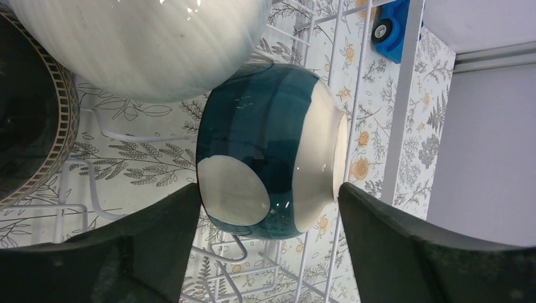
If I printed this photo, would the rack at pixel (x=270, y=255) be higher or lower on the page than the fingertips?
The rack at pixel (x=270, y=255) is lower in the photo.

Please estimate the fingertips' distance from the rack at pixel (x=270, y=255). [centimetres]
Distance is 16.0 cm.

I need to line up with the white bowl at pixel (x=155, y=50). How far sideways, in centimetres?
About 4.3 cm left, I think.

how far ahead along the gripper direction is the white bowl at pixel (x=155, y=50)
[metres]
Roughly 0.016 m ahead of the tips.

